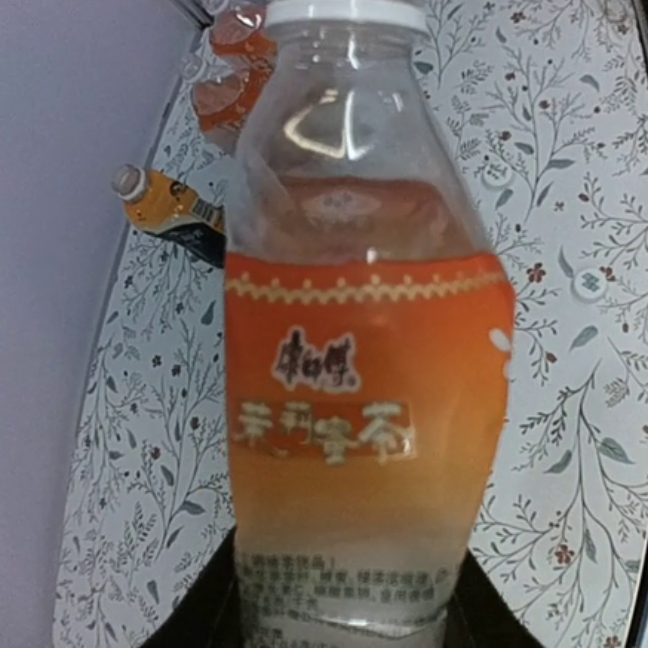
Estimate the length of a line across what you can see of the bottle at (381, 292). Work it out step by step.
Actual size ≈ 3.8 cm
Endpoints: (226, 292), (512, 292)
Apparent size = 512 - 226 = 286 px
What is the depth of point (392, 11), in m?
0.074
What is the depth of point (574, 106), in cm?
46.0
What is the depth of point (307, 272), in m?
0.060
